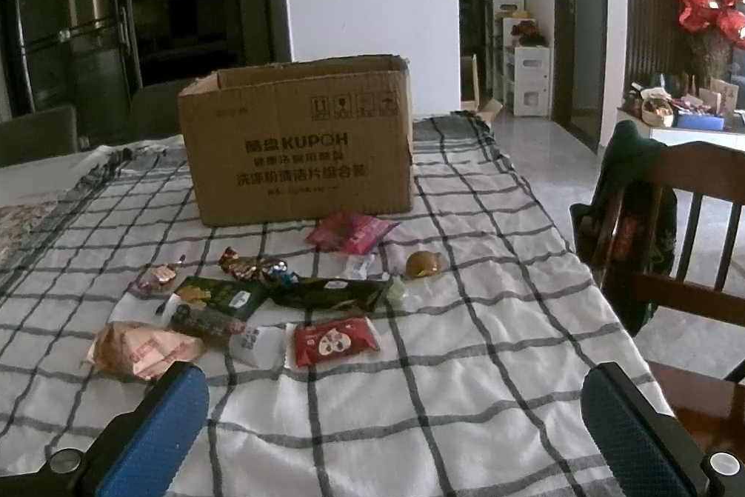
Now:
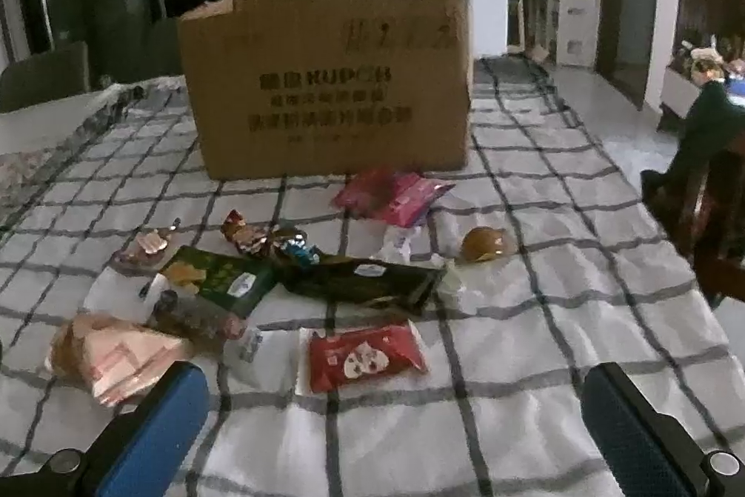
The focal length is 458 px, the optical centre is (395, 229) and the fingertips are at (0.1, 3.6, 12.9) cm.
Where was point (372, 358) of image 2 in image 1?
[339, 339]
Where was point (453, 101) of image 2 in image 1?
[398, 158]
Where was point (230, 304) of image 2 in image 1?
[232, 312]
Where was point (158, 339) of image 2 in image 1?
[179, 337]
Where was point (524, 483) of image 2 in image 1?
[452, 418]
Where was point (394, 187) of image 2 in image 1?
[353, 226]
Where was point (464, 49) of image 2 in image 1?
[405, 117]
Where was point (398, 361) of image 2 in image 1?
[358, 341]
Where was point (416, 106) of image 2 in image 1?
[369, 163]
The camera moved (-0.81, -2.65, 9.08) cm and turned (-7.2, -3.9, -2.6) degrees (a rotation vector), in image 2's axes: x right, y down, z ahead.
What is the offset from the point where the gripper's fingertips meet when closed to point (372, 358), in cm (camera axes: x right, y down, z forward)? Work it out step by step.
Match in image 1: (339, 339)
Lens distortion: small
Without the rotation = (339, 339) rotated by (7.2, 3.9, 2.6) degrees = (368, 277)
Parallax in y = 277 - 358 = -81 px
Pixels from centre = 277 - 229 = 48 px
Depth = (focal length · move down - pixels from centre · move ahead) / parallax = (458 · (-2.65) - 48 · 9.08) / (-81) = (-1213.7 - 435.84) / (-81) = -1649.54 / (-81) = 20.4 cm
Right of the camera ≈ -1.1 cm
Down from the camera ≈ 5.9 cm
Offset = (right, down, depth) - fingertips = (-1.1, 5.9, 20.4) - (0.1, 3.6, 12.9) = (-1.2, 2.3, 7.5) cm
Between the fingers? no
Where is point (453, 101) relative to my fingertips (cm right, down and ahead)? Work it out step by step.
Match in image 1: (398, 158)
Lens distortion: too large to triangulate
Estimated depth ≈ 34.4 cm
Right of the camera ≈ 4.5 cm
Down from the camera ≈ -9.9 cm
Offset = (right, down, depth) - fingertips = (4.5, -9.9, 34.4) - (0.1, 3.6, 12.9) = (4.4, -13.5, 21.5) cm
Between the fingers? no
